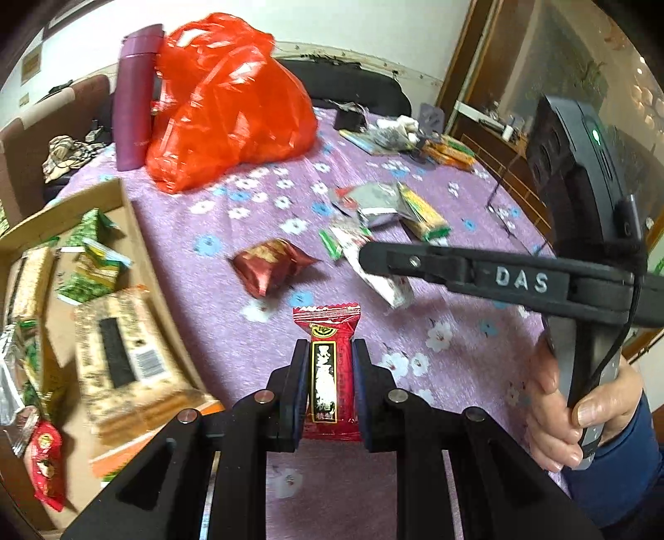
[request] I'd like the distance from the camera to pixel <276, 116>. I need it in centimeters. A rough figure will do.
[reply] ~28 cm
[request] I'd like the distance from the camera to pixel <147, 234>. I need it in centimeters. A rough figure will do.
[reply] ~20 cm
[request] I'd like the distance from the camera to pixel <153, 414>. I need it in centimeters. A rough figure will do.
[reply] ~8 cm
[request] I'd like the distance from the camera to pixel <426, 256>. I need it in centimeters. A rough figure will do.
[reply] ~11 cm
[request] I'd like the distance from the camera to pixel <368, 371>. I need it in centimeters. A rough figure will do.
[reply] ~9 cm
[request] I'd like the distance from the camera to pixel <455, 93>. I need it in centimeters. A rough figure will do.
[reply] ~120 cm
